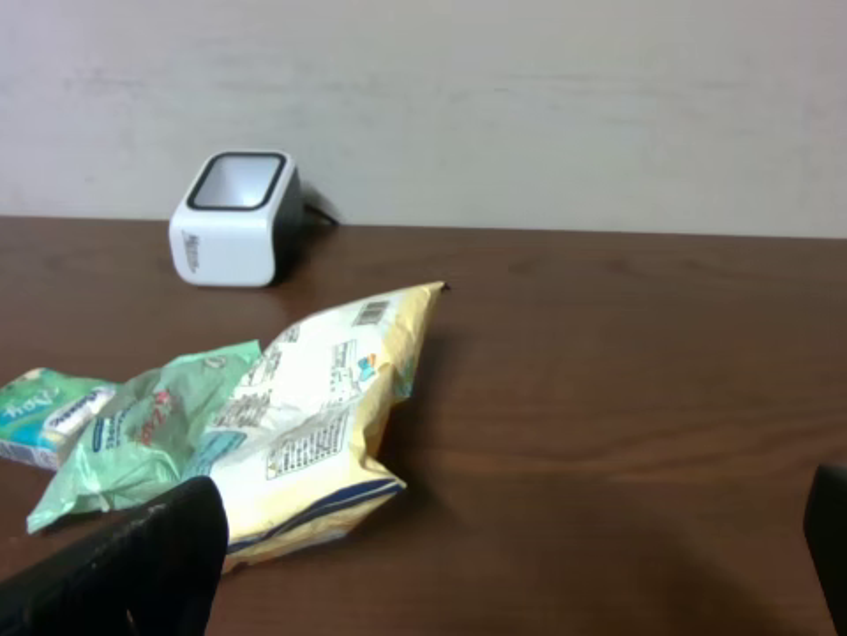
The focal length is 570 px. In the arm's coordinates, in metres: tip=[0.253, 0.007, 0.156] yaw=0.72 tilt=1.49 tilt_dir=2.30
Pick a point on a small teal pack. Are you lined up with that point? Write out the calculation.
Small teal pack: pixel (23, 424)
Spot straight below the gripper: below the picture
Offset right in the picture ≈ -0.261 m
Offset up in the picture ≈ 0.170 m
Picture right, in the arm's axes = (cos(yaw), sin(yaw)) = (cos(0.72), sin(0.72)) = (0.752, 0.659)
Picture up, in the arm's axes = (-sin(yaw), cos(yaw)) = (-0.659, 0.752)
Move = offset right * picture right + offset up * picture up = -0.261 * (0.752, 0.659) + 0.170 * (-0.659, 0.752) = (-0.308, -0.044) m
New position = tip + move = (0.253, 0.007) + (-0.308, -0.044) = (-0.055, -0.037) m
Distance to move = sqrt((-0.308)^2 + (-0.044)^2) = 0.311 m
Lined up (within 0.02 m)? 0.311 >= 0.02, so no
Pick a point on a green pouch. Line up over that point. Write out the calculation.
Green pouch: pixel (133, 451)
Spot straight below the gripper: below the picture
Offset right in the picture ≈ -0.182 m
Offset up in the picture ≈ 0.141 m
Picture right, in the arm's axes = (cos(yaw), sin(yaw)) = (cos(0.72), sin(0.72)) = (0.752, 0.659)
Picture up, in the arm's axes = (-sin(yaw), cos(yaw)) = (-0.659, 0.752)
Move = offset right * picture right + offset up * picture up = -0.182 * (0.752, 0.659) + 0.141 * (-0.659, 0.752) = (-0.230, -0.014) m
New position = tip + move = (0.253, 0.007) + (-0.230, -0.014) = (0.023, -0.007) m
Distance to move = sqrt((-0.230)^2 + (-0.014)^2) = 0.230 m
Lined up already (within 0.02 m)? 0.230 >= 0.02, so no
